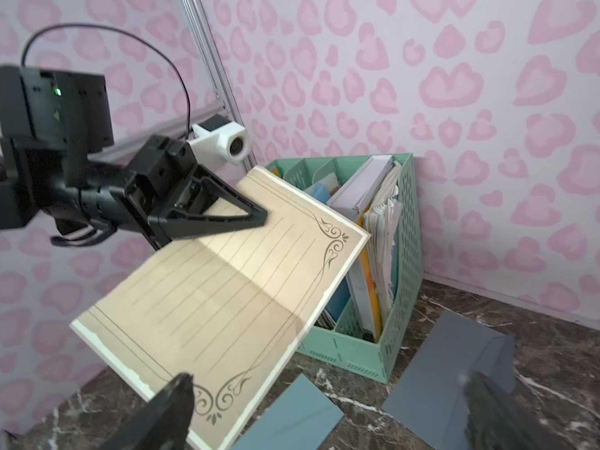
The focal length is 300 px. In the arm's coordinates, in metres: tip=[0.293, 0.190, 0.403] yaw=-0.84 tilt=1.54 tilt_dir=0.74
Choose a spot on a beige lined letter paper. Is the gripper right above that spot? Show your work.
Beige lined letter paper: at (227, 303)
Spot straight below the gripper: below the image
Error right in the image ≈ -0.089 m
Error up in the image ≈ 0.113 m
Image right, in the arm's axes = (cos(yaw), sin(yaw)) = (cos(-0.84), sin(-0.84)) = (0.667, -0.745)
Image up, in the arm's axes = (-sin(yaw), cos(yaw)) = (0.745, 0.667)
Move = error right · image right + error up · image up = -0.089 · (0.667, -0.745) + 0.113 · (0.745, 0.667) = (0.025, 0.142) m
Goal = tip + move = (0.293, 0.190) + (0.025, 0.142) = (0.318, 0.332) m
Length of the move = √(0.025² + 0.142²) = 0.144 m
Lined up (within 0.02 m)? 0.144 ≥ 0.02, so no
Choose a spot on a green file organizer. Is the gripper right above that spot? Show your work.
Green file organizer: at (366, 350)
Spot straight below the gripper: below the image
Error right in the image ≈ 0.006 m
Error up in the image ≈ 0.269 m
Image right, in the arm's axes = (cos(yaw), sin(yaw)) = (cos(-0.84), sin(-0.84)) = (0.667, -0.745)
Image up, in the arm's axes = (-sin(yaw), cos(yaw)) = (0.745, 0.667)
Move = error right · image right + error up · image up = 0.006 · (0.667, -0.745) + 0.269 · (0.745, 0.667) = (0.204, 0.175) m
Goal = tip + move = (0.293, 0.190) + (0.204, 0.175) = (0.497, 0.365) m
Length of the move = √(0.204² + 0.175²) = 0.269 m
Lined up (within 0.02 m)? 0.269 ≥ 0.02, so no
